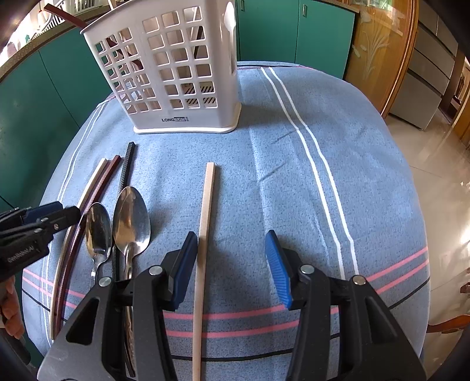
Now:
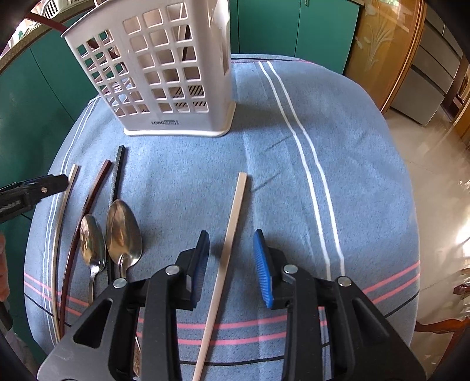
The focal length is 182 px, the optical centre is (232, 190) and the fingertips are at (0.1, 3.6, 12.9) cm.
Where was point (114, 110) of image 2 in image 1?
[126, 108]
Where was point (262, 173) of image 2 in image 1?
[269, 163]
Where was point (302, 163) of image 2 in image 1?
[306, 155]
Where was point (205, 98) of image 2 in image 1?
[215, 94]
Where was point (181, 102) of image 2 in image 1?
[193, 98]
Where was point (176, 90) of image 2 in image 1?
[188, 87]
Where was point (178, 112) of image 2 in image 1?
[189, 108]
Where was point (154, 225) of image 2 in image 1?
[163, 213]
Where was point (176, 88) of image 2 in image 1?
[188, 84]
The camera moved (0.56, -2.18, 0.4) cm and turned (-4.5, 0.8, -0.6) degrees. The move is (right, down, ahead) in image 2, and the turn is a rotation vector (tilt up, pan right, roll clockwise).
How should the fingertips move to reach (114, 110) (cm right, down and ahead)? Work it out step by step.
Same point in image 1: (126, 108)
Lens distortion: significant, but it mostly cancels in the depth
Without the rotation = (126, 108) rotated by (4.5, -0.8, 0.6) degrees = (119, 88)
Shift in y = 88 - 110 = -22 px
Pixels from centre = 88 - 190 = -102 px
Depth = (focal length · move down - pixels from centre · move ahead) / shift = (182 · (-2.18) - (-102) · 0.4) / (-22) = (-396.76 - (-40.8)) / (-22) = -355.96 / (-22) = 16.2 cm
Right of the camera ≈ -13.7 cm
Down from the camera ≈ -9.2 cm
From the fingertips = (right, down, depth) - fingertips = (-13.7, -9.2, 16.2) - (0.1, 3.6, 12.9) = (-13.8, -12.8, 3.3) cm
Is that point where the fingertips would close? no
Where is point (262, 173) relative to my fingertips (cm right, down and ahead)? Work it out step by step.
Same point in image 1: (269, 163)
Lens distortion: small
Without the rotation = (269, 163) rotated by (4.5, -0.8, 0.6) degrees = (267, 149)
Shift in y = 149 - 173 = -24 px
Pixels from centre = 149 - 190 = -41 px
Depth = (focal length · move down - pixels from centre · move ahead) / shift = (182 · (-2.18) - (-41) · 0.4) / (-24) = (-396.76 - (-16.4)) / (-24) = -380.36 / (-24) = 15.8 cm
Right of the camera = (x - centre x) · depth / focal length = (262 - 232) · 15.8 / 182 = 2.6 cm
Down from the camera = (y - centre y) · depth / focal length = (173 - 190) · 15.8 / 182 = -1.5 cm
From the fingertips = (right, down, depth) - fingertips = (2.6, -1.5, 15.8) - (0.1, 3.6, 12.9) = (2.5, -5.1, 2.9) cm
Is that point where the fingertips would close? no
